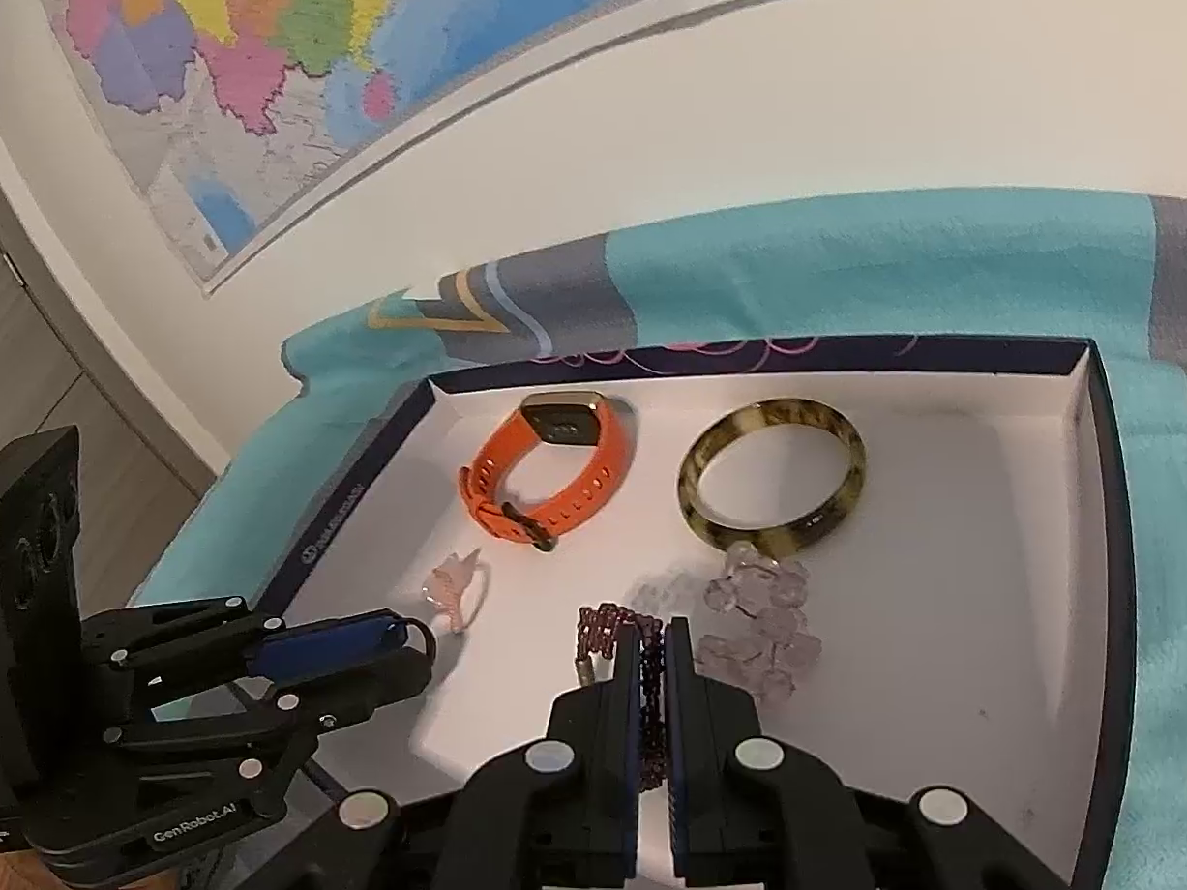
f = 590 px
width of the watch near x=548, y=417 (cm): 6.5
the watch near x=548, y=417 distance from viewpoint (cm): 23.7
